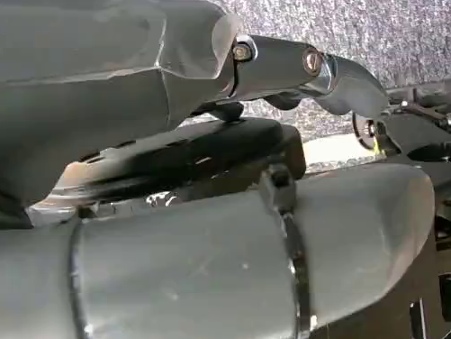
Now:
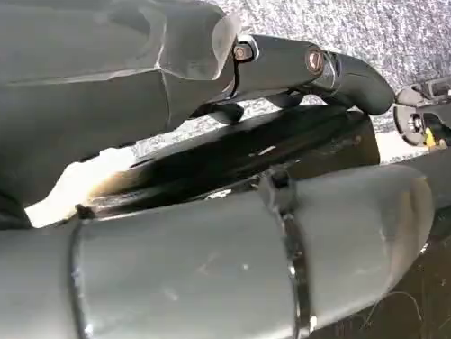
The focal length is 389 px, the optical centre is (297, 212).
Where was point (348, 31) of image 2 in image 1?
[316, 34]
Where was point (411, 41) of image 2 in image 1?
[373, 51]
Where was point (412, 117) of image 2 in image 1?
[368, 123]
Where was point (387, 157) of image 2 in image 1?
[344, 157]
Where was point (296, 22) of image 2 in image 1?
[267, 19]
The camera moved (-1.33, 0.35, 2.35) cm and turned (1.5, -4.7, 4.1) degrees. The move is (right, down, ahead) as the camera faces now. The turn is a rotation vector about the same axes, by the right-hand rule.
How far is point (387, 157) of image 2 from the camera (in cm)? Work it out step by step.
Same point in image 1: (344, 157)
Lens distortion: small
Without the rotation = (344, 157) rotated by (-1.5, 4.7, -4.1) degrees = (373, 162)
Disparity in x = 373 - 387 = -14 px
Pixels from centre = 373 - 297 = 76 px
Depth = (focal length * move right - pixels from centre * move ahead) / disparity = (389 * (-1.33) - 76 * 2.35) / (-14) = (-517.37 - 178.6) / (-14) = -695.97 / (-14) = 49.7 cm
